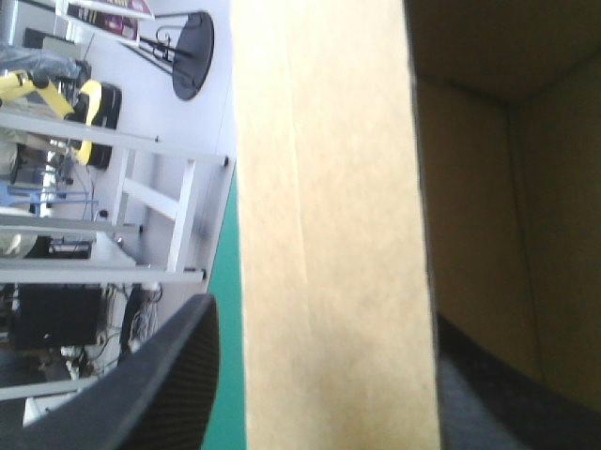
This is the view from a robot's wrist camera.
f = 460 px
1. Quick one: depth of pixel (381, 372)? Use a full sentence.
The z-distance from the camera to pixel (381, 372) is 8.5 cm.
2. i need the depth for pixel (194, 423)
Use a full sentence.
By my estimate, pixel (194, 423) is 9.8 cm from the camera.
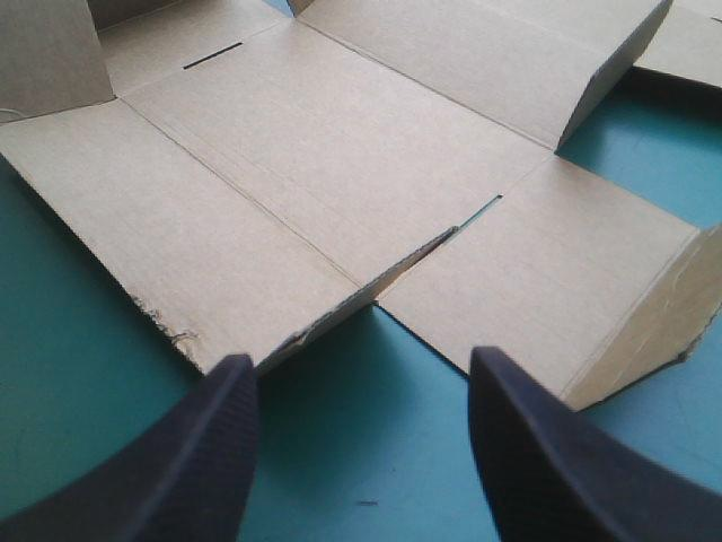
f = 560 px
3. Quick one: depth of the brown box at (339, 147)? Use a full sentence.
The z-distance from the camera to the brown box at (339, 147) is 39.0 cm.
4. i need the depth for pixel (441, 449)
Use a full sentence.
By my estimate, pixel (441, 449) is 25.2 cm from the camera.
